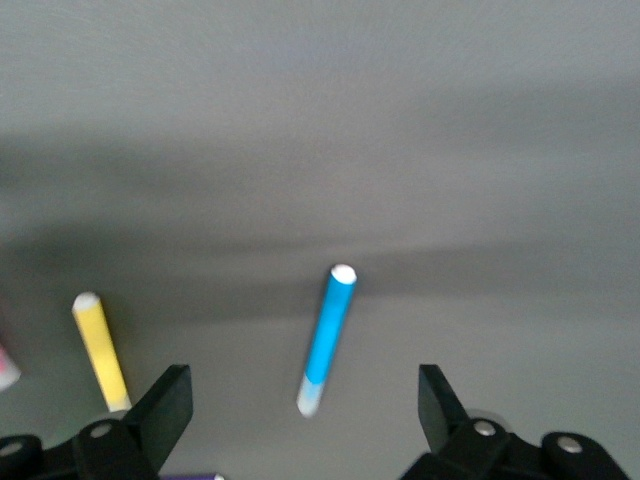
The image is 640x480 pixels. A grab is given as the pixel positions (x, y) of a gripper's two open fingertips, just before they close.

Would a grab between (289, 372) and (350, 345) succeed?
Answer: No

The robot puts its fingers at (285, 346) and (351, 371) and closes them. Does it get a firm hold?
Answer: Yes

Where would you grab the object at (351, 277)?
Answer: [[297, 338], [349, 348]]

